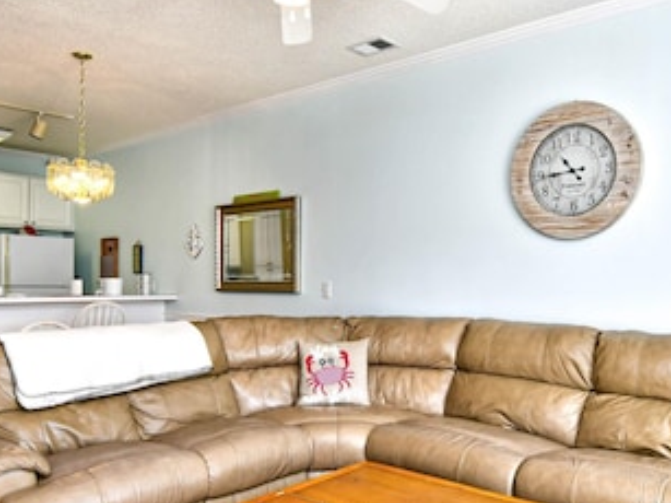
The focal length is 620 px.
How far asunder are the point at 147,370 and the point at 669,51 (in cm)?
317

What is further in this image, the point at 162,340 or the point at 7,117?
the point at 7,117

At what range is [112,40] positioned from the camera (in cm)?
393

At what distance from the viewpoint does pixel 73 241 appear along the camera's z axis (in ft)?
24.2

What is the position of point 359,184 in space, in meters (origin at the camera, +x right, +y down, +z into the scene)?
(0.19, -0.48, 4.53)

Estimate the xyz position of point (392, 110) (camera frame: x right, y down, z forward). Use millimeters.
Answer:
(415, -983, 4339)

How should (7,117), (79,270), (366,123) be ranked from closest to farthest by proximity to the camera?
(366,123), (7,117), (79,270)

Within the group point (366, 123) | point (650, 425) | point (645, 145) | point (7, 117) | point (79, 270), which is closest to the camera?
point (650, 425)

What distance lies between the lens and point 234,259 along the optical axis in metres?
5.48

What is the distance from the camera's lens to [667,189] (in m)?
3.04

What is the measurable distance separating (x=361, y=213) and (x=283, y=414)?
5.33 ft

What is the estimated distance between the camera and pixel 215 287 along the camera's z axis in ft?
18.6

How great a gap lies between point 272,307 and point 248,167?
3.99ft

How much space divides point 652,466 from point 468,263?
1.79 metres

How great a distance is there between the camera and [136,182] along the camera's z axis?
668 cm

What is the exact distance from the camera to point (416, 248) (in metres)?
4.18

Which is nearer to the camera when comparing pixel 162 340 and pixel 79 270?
pixel 162 340

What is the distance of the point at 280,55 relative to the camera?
4184 millimetres

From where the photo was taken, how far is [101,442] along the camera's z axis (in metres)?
3.02

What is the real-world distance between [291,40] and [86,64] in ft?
7.97

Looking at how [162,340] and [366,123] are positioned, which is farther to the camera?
[366,123]

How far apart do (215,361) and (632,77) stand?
2.83m

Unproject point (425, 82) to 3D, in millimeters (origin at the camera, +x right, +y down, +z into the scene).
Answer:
(617, -1133, 4144)
